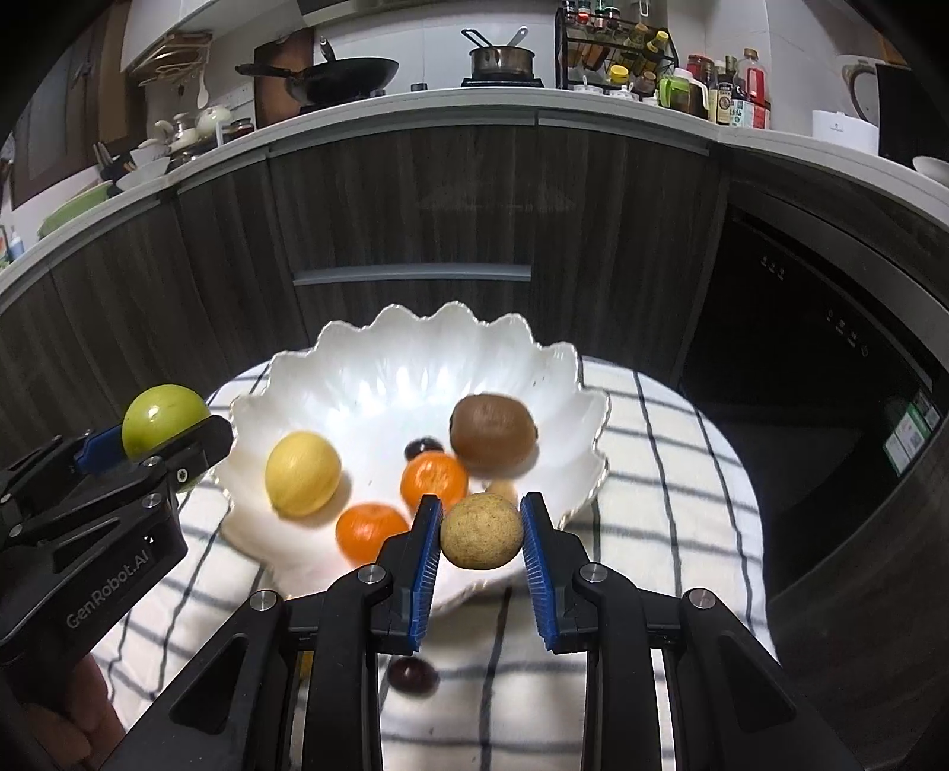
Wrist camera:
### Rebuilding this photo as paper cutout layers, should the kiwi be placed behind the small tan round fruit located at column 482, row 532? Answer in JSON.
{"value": "yes"}

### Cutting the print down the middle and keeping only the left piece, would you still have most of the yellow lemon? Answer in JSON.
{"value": "yes"}

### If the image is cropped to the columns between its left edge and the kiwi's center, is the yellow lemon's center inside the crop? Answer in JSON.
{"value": "yes"}

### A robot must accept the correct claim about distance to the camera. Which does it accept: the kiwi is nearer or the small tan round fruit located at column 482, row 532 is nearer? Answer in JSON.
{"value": "the small tan round fruit is nearer"}

